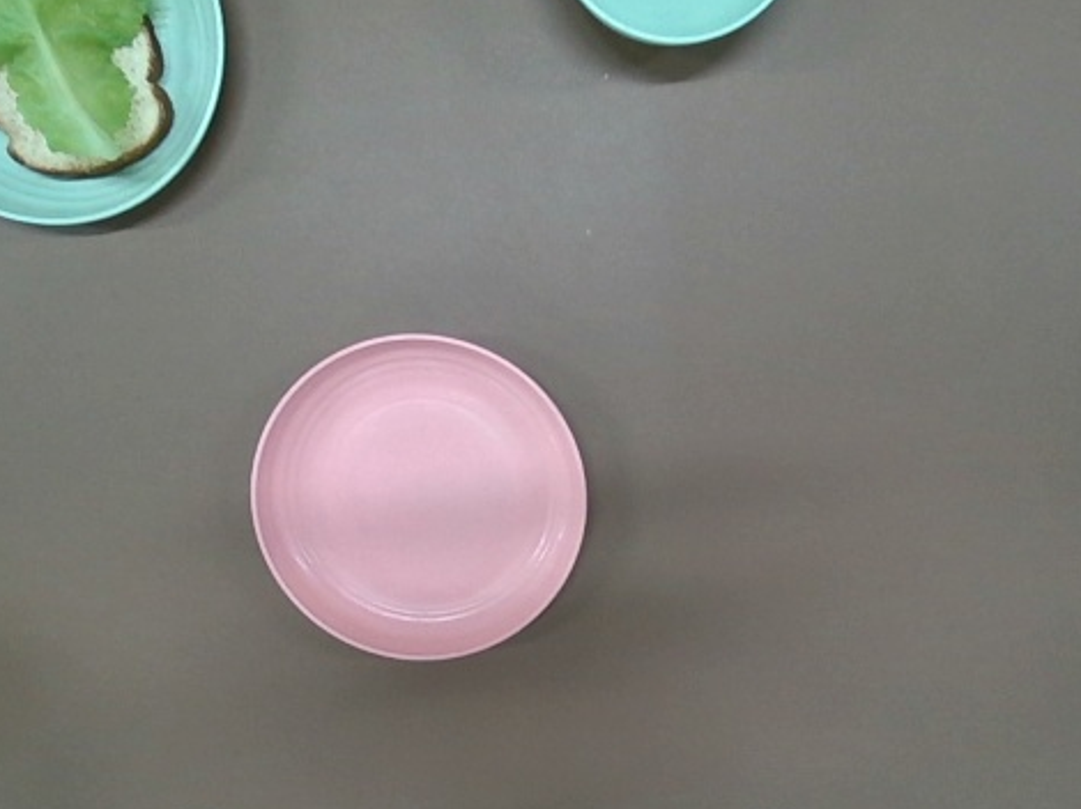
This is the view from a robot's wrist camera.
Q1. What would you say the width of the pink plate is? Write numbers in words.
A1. twenty centimetres

